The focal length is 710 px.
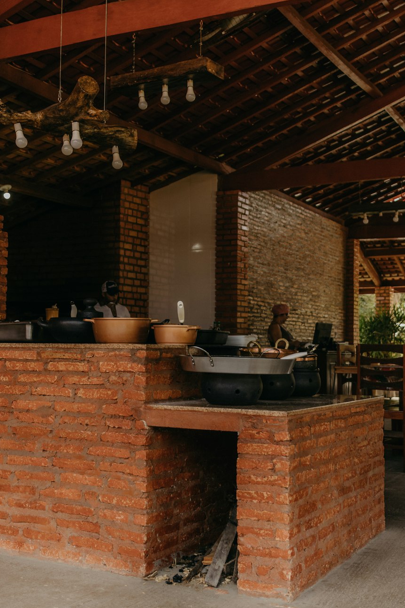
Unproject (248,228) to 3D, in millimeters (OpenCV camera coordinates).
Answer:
(632, -1042, 9754)

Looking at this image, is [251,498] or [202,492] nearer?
[251,498]

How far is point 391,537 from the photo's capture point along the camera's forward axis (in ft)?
13.7

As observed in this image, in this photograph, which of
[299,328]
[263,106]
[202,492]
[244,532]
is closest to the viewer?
[244,532]

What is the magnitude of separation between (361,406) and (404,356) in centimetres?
241

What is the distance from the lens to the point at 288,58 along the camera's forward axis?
7719mm

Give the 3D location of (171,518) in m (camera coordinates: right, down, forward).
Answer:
(-0.16, 1.06, 3.56)

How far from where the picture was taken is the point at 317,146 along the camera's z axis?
34.0 ft

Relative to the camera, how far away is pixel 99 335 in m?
3.68

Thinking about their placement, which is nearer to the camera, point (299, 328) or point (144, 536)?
point (144, 536)

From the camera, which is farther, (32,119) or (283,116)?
(283,116)

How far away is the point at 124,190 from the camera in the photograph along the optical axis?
8.65 meters

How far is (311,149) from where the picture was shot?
34.0 feet

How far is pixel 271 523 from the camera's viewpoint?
3.10 m

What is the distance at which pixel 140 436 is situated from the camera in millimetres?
3412

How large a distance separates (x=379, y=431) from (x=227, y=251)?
535 cm

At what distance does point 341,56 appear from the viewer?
25.5 ft

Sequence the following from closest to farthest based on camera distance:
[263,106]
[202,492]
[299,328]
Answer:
[202,492] < [263,106] < [299,328]

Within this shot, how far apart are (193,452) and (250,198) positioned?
6.58m

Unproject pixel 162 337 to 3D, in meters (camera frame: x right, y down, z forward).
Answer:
(-0.21, 0.17, 3.78)

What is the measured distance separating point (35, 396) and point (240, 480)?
1.22 meters

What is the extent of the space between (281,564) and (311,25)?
5.80 meters

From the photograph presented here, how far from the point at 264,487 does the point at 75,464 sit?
1.02m
